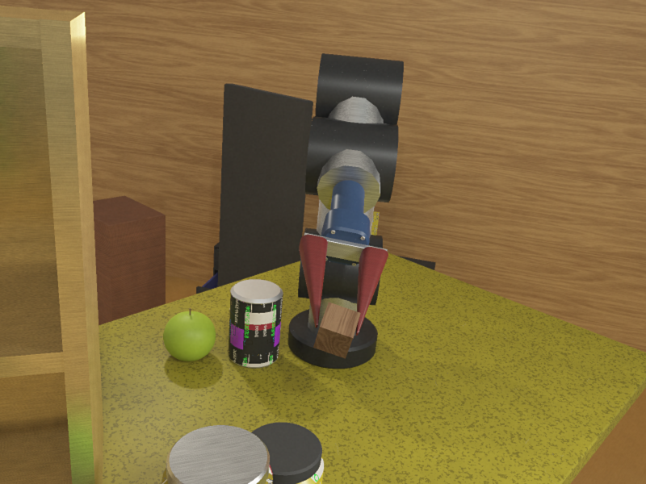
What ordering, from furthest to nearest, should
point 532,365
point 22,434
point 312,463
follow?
1. point 532,365
2. point 22,434
3. point 312,463

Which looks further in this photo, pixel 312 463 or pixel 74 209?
pixel 312 463

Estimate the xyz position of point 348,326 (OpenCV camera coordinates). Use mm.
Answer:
(25, 82, 585)

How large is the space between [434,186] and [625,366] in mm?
1860

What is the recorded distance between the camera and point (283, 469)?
54.1cm

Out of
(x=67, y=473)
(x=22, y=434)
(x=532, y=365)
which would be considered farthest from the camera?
(x=532, y=365)

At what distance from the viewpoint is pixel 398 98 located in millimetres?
808

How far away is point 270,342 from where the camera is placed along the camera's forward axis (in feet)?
2.802

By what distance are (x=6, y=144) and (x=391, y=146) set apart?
0.433 meters

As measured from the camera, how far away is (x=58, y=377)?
0.672 m

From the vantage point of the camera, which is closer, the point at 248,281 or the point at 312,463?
the point at 312,463

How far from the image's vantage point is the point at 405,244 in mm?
2891

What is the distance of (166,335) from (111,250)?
170.0 centimetres

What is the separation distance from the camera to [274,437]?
580 millimetres

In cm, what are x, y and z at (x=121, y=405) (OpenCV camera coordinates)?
(-25.3, 20.6, 75.9)

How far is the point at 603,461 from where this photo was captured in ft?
7.054

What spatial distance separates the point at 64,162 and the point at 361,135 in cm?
45.0

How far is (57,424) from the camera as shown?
0.690m

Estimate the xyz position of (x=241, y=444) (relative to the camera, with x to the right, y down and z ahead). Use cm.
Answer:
(-6.6, 16.3, 48.5)

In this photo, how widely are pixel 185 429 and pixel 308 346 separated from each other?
0.221m

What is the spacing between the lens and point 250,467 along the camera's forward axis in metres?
0.462

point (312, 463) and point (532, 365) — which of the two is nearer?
point (312, 463)

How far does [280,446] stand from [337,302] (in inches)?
12.81
